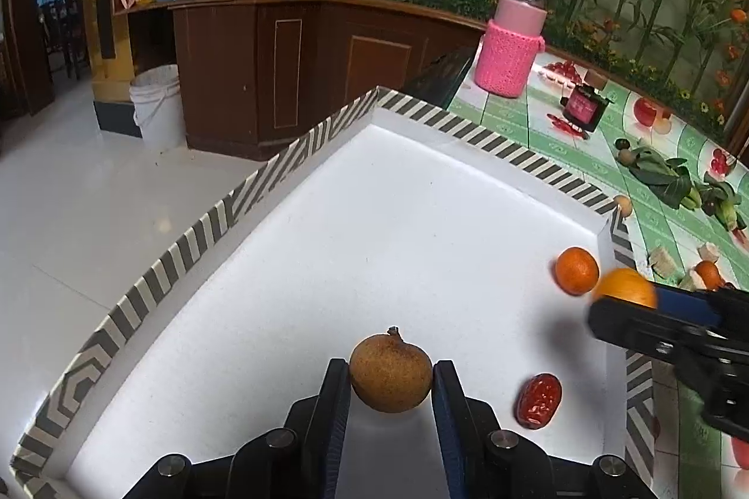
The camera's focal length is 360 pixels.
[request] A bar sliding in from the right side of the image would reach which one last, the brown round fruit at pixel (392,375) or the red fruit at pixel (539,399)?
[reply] The brown round fruit
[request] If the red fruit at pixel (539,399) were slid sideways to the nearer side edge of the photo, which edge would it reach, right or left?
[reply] Right
